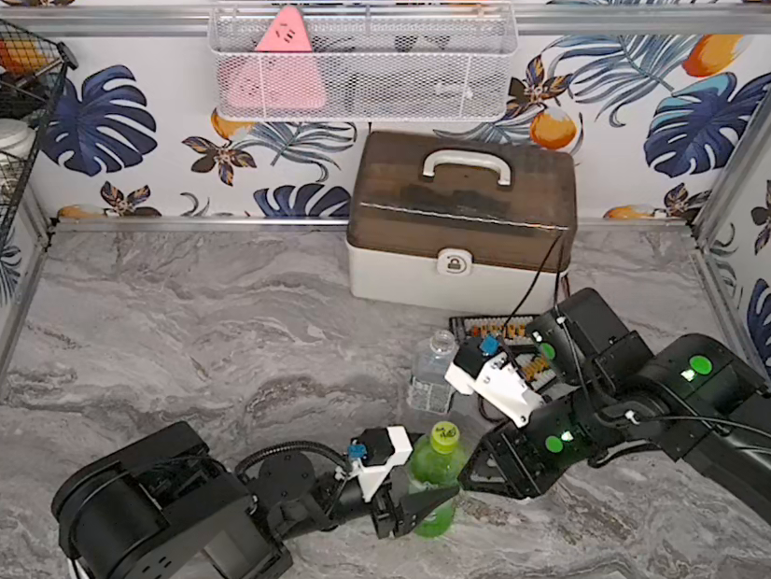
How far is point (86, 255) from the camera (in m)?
1.204
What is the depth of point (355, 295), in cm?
112.3
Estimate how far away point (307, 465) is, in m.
0.709
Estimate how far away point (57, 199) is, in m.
1.244
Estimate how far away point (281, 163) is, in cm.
119.2
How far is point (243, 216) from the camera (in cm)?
128.6
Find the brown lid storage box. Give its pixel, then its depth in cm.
(433, 221), 96.8 cm
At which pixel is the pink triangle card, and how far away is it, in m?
(283, 73), 0.920 m
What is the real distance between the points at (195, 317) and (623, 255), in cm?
73.3
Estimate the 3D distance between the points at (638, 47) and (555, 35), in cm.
12.4
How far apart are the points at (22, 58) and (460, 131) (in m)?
0.661
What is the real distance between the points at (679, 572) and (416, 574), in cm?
32.5
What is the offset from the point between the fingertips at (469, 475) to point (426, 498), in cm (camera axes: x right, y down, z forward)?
-3.6, 3.8, 5.4
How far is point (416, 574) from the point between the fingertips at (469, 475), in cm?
22.8
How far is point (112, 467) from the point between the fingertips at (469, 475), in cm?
35.3
